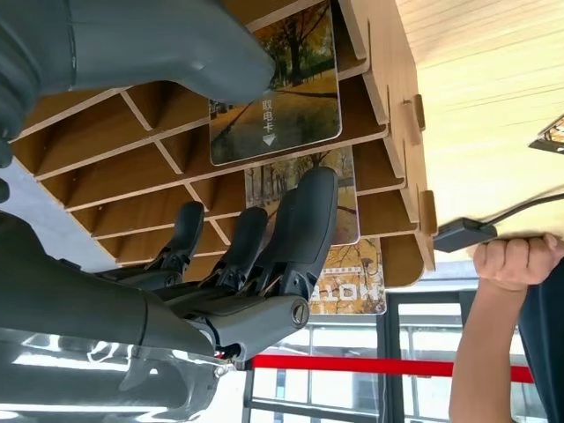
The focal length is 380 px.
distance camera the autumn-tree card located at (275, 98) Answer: 14.3 centimetres
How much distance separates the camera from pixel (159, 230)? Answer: 26.3 centimetres
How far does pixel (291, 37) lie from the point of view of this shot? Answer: 14.3 centimetres
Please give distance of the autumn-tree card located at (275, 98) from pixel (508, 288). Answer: 50.5 centimetres
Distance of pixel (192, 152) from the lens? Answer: 19.6 centimetres
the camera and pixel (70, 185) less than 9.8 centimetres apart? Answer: no
